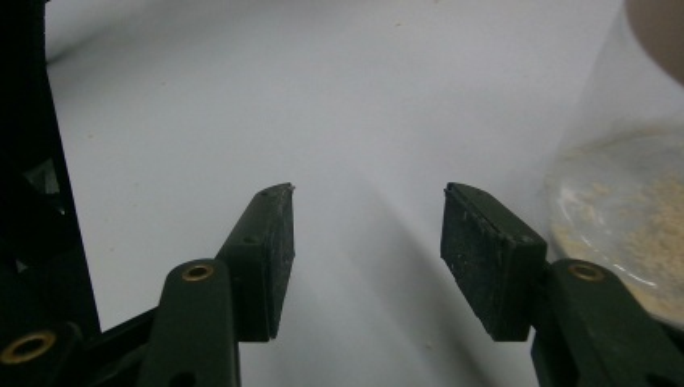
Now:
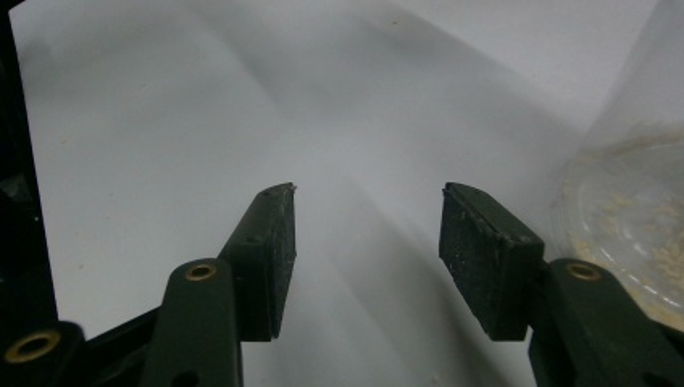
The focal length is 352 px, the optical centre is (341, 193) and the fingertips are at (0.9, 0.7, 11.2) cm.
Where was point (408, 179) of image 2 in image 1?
[406, 174]
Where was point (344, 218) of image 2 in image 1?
[346, 212]
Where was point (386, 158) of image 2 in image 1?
[386, 156]
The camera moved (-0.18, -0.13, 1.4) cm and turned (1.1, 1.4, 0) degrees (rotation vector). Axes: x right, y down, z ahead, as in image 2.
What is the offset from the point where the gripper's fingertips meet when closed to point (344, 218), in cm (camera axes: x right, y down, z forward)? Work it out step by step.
Match in image 1: (346, 212)
Lens distortion: small
Without the rotation = (346, 212) rotated by (-1.1, -1.4, 0) degrees = (337, 219)
Shift in x = 337 - 344 = -7 px, too small to triangulate
Depth ≈ 13.7 cm
Right of the camera = (x - centre x) × depth / focal length = (344 - 341) × 13.7 / 352 = 0.1 cm
Down from the camera = (y - centre y) × depth / focal length = (218 - 193) × 13.7 / 352 = 1.0 cm
From the fingertips = (right, down, depth) - fingertips = (0.1, 1.0, 13.7) - (0.9, 0.7, 11.2) = (-0.8, 0.3, 2.5) cm
Between the fingers? no
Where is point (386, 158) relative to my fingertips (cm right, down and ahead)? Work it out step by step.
Match in image 1: (386, 156)
Lens distortion: small
Without the rotation = (386, 156) rotated by (-1.1, -1.4, 0) degrees = (377, 163)
Shift in x = 377 - 386 = -9 px, too small to triangulate
Depth ≈ 14.7 cm
Right of the camera = (x - centre x) × depth / focal length = (386 - 341) × 14.7 / 352 = 1.9 cm
Down from the camera = (y - centre y) × depth / focal length = (158 - 193) × 14.7 / 352 = -1.5 cm
From the fingertips = (right, down, depth) - fingertips = (1.9, -1.5, 14.7) - (0.9, 0.7, 11.2) = (1.0, -2.2, 3.5) cm
Between the fingers? no
